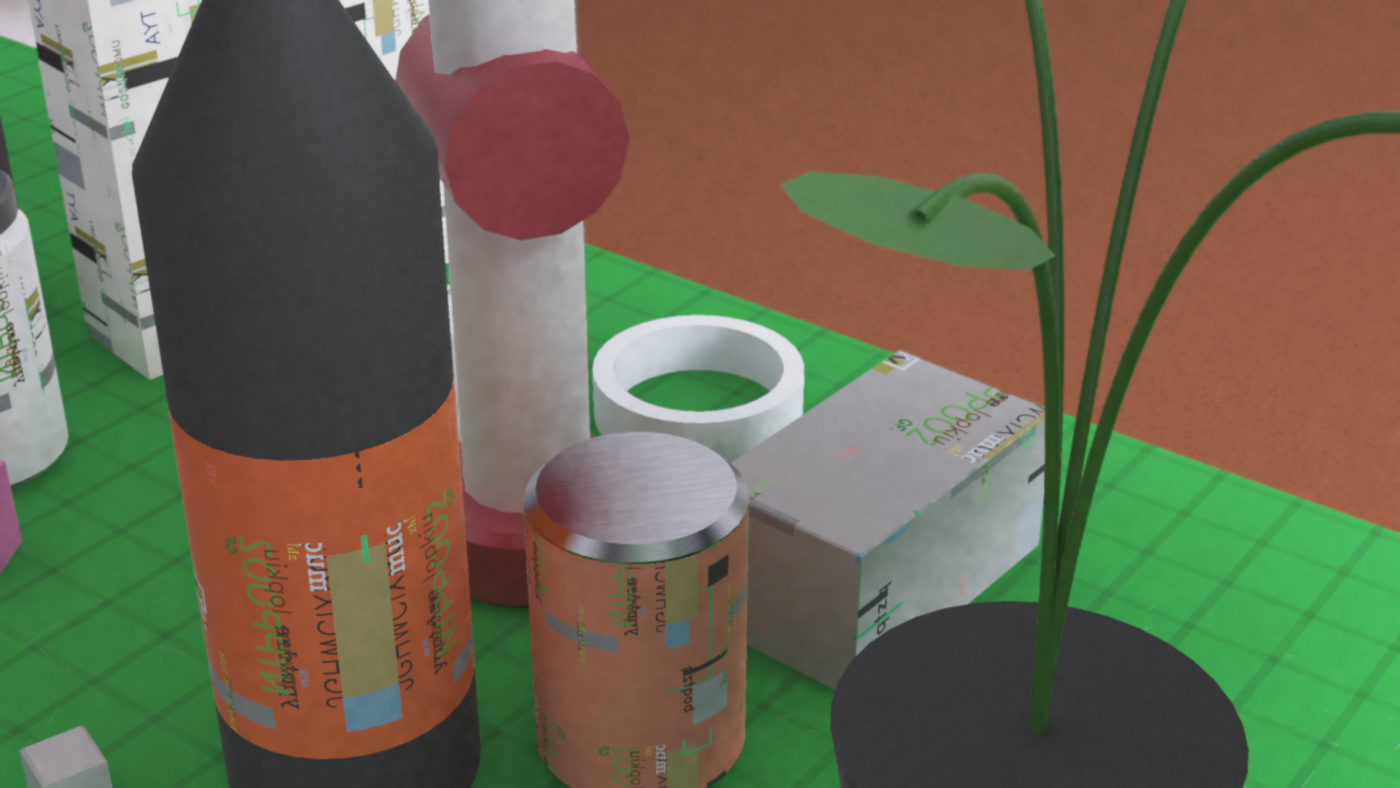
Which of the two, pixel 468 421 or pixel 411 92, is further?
pixel 468 421

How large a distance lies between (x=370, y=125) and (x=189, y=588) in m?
0.30

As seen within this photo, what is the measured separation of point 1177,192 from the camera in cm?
260.5

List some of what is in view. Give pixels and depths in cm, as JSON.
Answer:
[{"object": "can", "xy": [638, 612], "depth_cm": 64.6}]

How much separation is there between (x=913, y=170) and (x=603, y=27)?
0.67 meters

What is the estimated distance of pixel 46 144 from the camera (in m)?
1.16

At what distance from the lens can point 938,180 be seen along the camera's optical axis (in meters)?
2.63

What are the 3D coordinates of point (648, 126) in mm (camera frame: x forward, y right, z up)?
(2781, -71, 367)

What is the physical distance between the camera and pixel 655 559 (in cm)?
63.6

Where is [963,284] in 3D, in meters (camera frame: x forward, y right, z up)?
(2.391, 0.311, 0.129)

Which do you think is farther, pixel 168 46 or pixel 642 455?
pixel 168 46

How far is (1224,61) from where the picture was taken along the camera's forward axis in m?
2.98

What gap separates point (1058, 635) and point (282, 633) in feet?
0.79

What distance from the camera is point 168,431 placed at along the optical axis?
0.90 metres

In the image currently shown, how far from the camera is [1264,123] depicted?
9.163 ft

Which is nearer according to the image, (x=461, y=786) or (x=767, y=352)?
(x=461, y=786)

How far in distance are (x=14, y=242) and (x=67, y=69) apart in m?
0.10

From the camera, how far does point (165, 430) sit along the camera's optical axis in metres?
0.90
